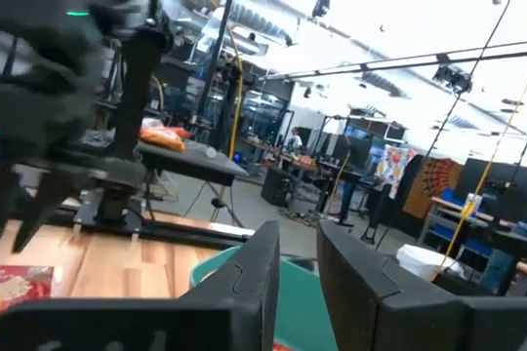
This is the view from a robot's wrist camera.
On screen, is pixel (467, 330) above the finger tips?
no
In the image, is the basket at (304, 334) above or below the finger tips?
below
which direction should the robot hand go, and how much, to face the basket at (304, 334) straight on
1.5 inches right / 12.5 inches down
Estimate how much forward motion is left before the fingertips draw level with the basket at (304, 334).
9.8 inches
